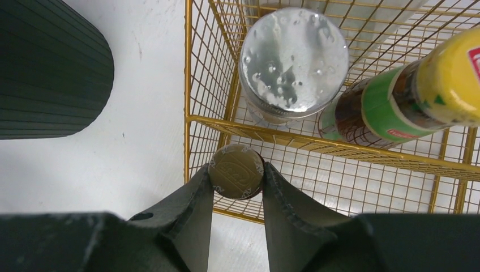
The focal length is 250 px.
**Question:** The jar @ (294, 54): how far in front of the fingers, along the direction the hand points? Tell me briefly.
**Answer:** Estimated 1.2in.

**Question:** left or right of the gripper, the jar @ (294, 54)? Tell me briefly.
**Answer:** Right for the jar @ (294, 54).

